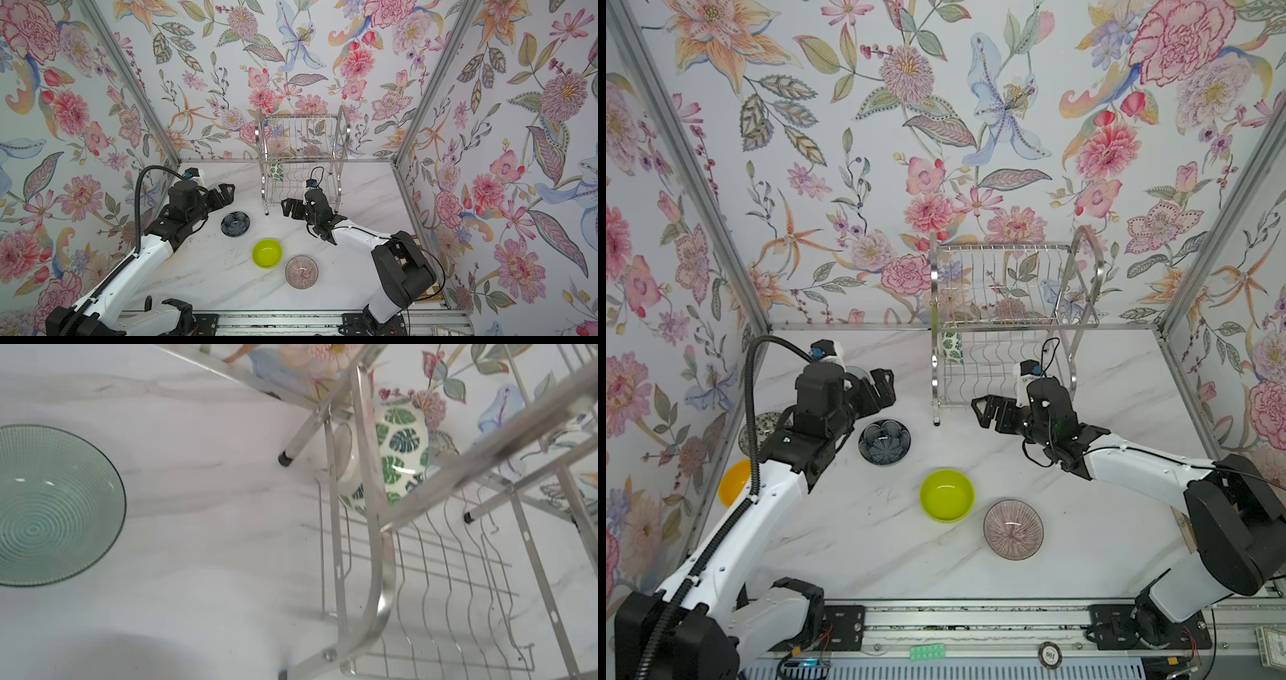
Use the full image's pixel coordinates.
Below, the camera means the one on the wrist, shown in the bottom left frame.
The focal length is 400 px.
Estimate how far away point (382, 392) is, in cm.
59.2
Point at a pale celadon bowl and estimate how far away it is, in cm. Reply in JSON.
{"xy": [23, 506], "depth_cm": 29.9}
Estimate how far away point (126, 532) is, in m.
0.346
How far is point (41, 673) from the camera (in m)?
0.272
